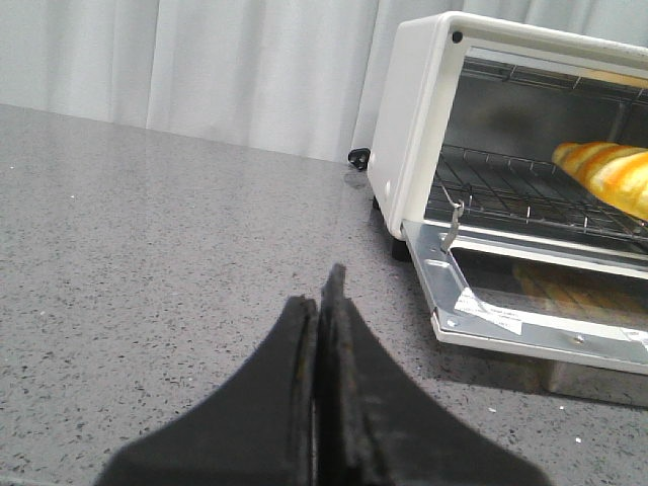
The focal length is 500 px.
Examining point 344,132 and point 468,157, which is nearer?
point 468,157

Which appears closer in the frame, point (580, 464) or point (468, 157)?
point (580, 464)

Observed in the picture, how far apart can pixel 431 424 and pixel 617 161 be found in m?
0.423

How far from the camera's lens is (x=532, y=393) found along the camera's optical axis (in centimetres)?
28.6

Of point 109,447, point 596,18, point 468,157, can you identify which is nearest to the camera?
point 109,447

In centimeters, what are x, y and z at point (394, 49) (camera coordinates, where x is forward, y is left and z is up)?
(56.2, -7.8, 19.3)

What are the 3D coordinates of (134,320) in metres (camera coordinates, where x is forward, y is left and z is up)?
(0.288, 0.110, -0.058)

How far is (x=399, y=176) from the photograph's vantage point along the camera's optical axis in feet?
1.332

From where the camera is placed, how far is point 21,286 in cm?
30.2

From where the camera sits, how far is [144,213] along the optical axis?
44.6cm

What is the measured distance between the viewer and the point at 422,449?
6.1cm

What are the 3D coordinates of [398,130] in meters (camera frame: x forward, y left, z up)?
(0.438, -0.065, 0.080)

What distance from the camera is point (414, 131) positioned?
1.260 ft

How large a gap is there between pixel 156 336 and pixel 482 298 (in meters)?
0.246

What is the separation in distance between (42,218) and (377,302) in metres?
0.272

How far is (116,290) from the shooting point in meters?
0.316

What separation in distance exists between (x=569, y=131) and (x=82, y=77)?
66.1cm

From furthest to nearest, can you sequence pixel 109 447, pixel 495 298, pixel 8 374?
pixel 495 298
pixel 8 374
pixel 109 447

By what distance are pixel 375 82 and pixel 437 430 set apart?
0.708m

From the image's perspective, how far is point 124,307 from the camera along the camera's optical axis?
0.299 metres

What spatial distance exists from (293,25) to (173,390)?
1.956 ft

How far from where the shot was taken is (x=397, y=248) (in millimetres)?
432
